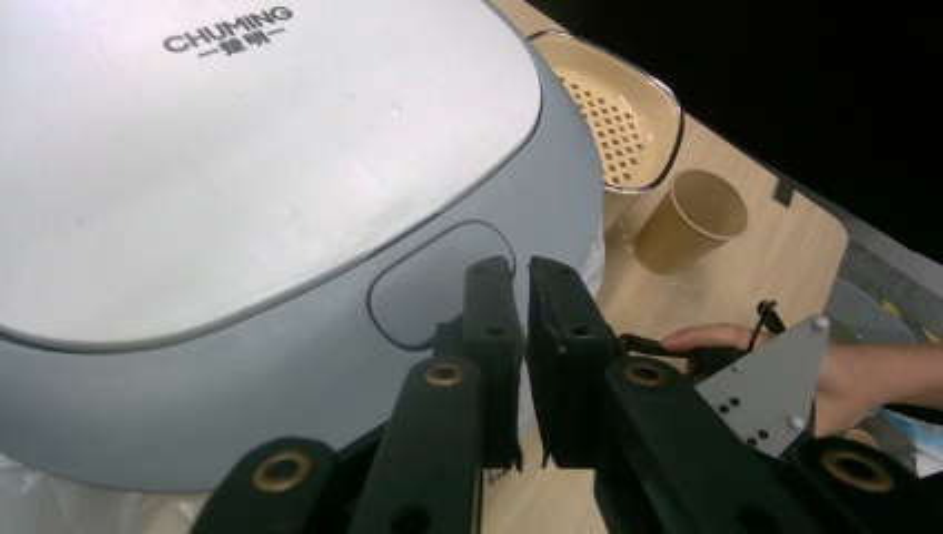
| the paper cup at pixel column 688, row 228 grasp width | 0.056m. |
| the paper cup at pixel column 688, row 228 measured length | 0.099m. |
